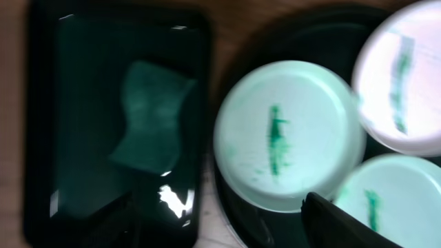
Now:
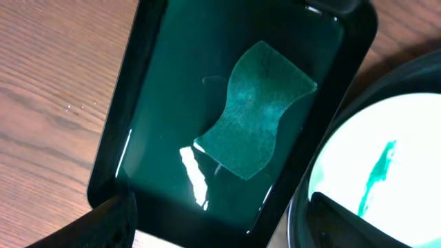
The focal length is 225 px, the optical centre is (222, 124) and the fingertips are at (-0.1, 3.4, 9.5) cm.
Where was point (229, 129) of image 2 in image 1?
[135, 137]
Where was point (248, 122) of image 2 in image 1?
[148, 126]
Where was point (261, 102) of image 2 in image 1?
[153, 107]
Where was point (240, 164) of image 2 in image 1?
[154, 162]
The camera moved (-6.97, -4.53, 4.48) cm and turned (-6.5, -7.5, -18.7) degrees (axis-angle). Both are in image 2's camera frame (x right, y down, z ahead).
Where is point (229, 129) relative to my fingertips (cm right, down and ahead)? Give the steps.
Match in image 1: (135, 137)
Lens distortion: small
Corrected for the turn = (135, 137) rotated by (6.5, 7.5, 18.7) degrees = (171, 89)
Parallax in x = 171 - 229 = -58 px
Pixels from centre = 171 - 222 = -51 px
Depth = (focal length * move right - pixels from centre * move ahead) / parallax = (225 * (-6.97) - (-51) * 4.48) / (-58) = (-1568.25 - (-228.48)) / (-58) = -1339.77 / (-58) = 23.1 cm
Right of the camera = (x - centre x) * depth / focal length = (229 - 222) * 23.1 / 225 = 0.7 cm
Down from the camera = (y - centre y) * depth / focal length = (129 - 124) * 23.1 / 225 = 0.5 cm
Offset = (right, down, depth) - fingertips = (0.7, 0.5, 23.1) - (-0.1, 3.4, 9.5) = (0.8, -2.9, 13.6) cm
Would the fingertips close on that exact spot? no
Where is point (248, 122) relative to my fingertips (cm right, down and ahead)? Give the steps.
Match in image 1: (148, 126)
Lens distortion: small
Corrected for the turn = (148, 126) rotated by (6.5, 7.5, 18.7) degrees = (186, 82)
Parallax in x = 186 - 248 = -62 px
Pixels from centre = 186 - 222 = -36 px
Depth = (focal length * move right - pixels from centre * move ahead) / parallax = (225 * (-6.97) - (-36) * 4.48) / (-62) = (-1568.25 - (-161.28)) / (-62) = -1406.97 / (-62) = 22.7 cm
Right of the camera = (x - centre x) * depth / focal length = (248 - 222) * 22.7 / 225 = 2.6 cm
Down from the camera = (y - centre y) * depth / focal length = (122 - 124) * 22.7 / 225 = -0.2 cm
Offset = (right, down, depth) - fingertips = (2.6, -0.2, 22.7) - (-0.1, 3.4, 9.5) = (2.7, -3.6, 13.2) cm
Would the fingertips close on that exact spot? no
